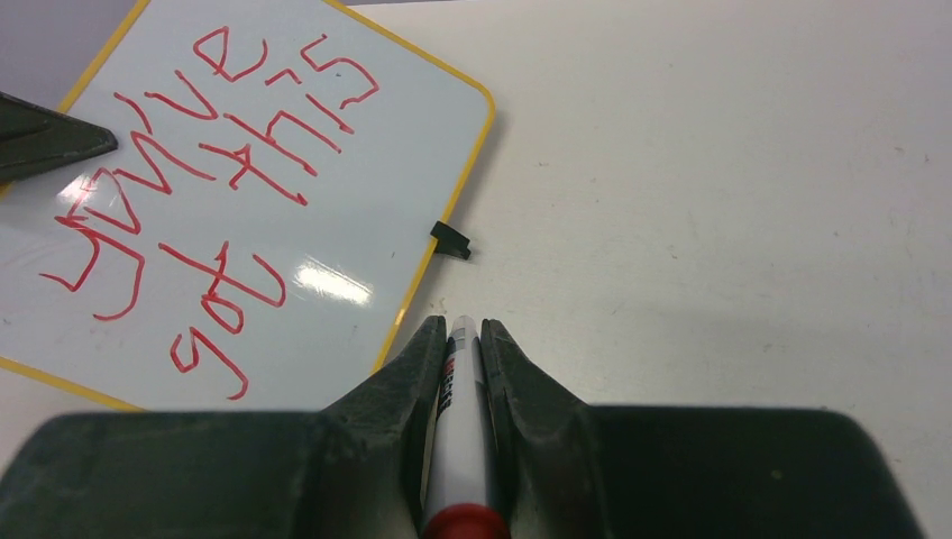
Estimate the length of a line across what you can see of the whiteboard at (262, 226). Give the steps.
Actual size ≈ 24.0 cm
Edge pixels: (106, 155), (411, 295)
Size in pixels = √((411 - 106)² + (295 - 155)²) = 336 px
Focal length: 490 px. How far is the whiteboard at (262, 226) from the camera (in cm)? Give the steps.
Distance = focal length · actual size / size in pixels = 490 · 24.0 / 336 = 35.0 cm
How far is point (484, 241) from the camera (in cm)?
41.1
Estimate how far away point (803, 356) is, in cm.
31.0
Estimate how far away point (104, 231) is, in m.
0.335
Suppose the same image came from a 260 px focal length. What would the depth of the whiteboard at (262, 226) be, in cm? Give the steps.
Distance = focal length · actual size / size in pixels = 260 · 24.0 / 336 = 18.6 cm
